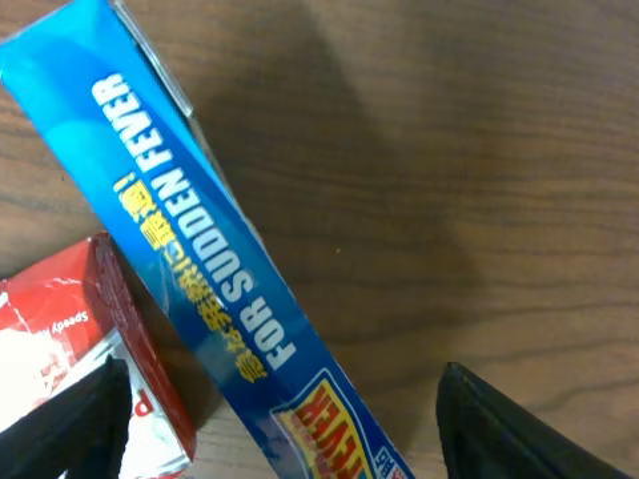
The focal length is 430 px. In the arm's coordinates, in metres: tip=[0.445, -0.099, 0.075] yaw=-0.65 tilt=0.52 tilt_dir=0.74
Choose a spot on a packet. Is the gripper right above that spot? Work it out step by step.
Packet: at (84, 77)
Where the gripper would land: (282, 396)
Offset right in the image ≈ -0.037 m
Offset up in the image ≈ 0.061 m
Image right, in the arm's axes = (cos(yaw), sin(yaw)) = (cos(-0.65), sin(-0.65)) = (0.796, -0.605)
Image up, in the arm's axes = (-sin(yaw), cos(yaw)) = (0.605, 0.796)
Move = offset right × image right + offset up × image up = -0.037 × (0.796, -0.605) + 0.061 × (0.605, 0.796) = (0.007, 0.071) m
New position = tip + move = (0.445, -0.099) + (0.007, 0.071) = (0.452, -0.028) m
Length of the move = √(0.007² + 0.071²) = 0.071 m
Lined up (within 0.02 m)? 0.071 ≥ 0.02, so no
